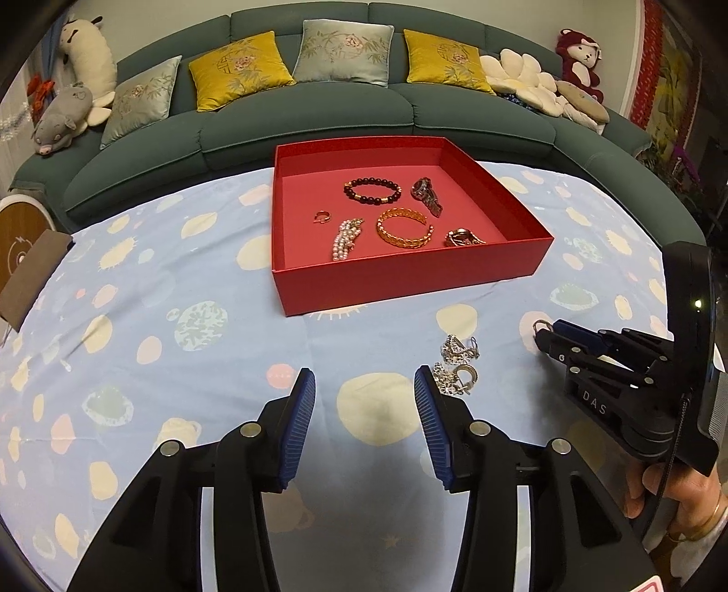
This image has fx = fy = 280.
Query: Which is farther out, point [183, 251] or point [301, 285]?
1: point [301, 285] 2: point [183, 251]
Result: 2
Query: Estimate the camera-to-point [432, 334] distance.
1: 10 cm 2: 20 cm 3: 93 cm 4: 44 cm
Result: 2
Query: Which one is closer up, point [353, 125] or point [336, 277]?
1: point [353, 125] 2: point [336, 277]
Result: 2
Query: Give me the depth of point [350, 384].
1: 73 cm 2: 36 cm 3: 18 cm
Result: 3
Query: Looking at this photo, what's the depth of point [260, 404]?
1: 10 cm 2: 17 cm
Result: 2
